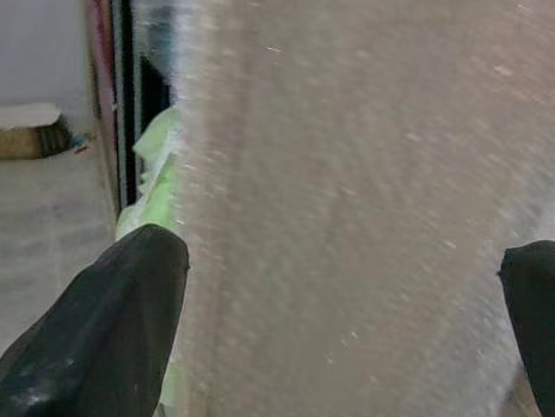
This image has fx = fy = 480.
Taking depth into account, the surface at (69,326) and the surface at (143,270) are 1.6 cm apart.
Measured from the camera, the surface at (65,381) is 5.7 cm away.
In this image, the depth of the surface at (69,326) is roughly 6.4 cm.
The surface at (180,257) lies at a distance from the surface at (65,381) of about 4.6 cm.
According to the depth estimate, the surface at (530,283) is 8.8 cm from the camera.
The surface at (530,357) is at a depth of 8.7 cm.
